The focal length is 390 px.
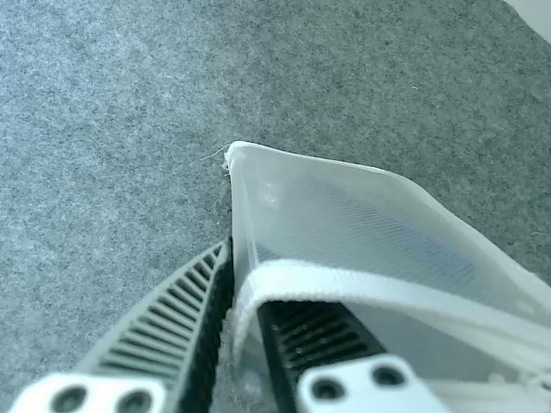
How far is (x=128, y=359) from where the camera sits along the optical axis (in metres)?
0.082

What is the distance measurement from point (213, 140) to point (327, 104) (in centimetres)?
10.6

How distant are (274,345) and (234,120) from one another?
0.253 metres

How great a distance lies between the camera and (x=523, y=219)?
349 millimetres

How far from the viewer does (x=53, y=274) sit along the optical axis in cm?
26.2

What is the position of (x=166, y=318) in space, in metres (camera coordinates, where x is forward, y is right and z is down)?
(0.097, -0.027, 0.027)

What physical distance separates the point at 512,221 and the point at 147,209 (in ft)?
1.017

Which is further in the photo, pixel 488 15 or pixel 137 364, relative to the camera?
pixel 488 15

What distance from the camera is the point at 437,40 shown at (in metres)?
0.383

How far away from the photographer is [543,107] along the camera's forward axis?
1.279ft

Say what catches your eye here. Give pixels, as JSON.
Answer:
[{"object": "clear pouch", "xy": [362, 232]}]

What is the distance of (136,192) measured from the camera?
29.1cm

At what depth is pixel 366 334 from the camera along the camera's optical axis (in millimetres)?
88

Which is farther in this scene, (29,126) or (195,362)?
(29,126)

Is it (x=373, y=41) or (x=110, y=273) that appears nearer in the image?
(x=110, y=273)

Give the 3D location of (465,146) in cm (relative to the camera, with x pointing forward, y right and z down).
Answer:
(35.6, 17.3, -5.6)

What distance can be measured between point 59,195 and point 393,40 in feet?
1.052

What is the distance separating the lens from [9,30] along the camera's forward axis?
0.998 ft
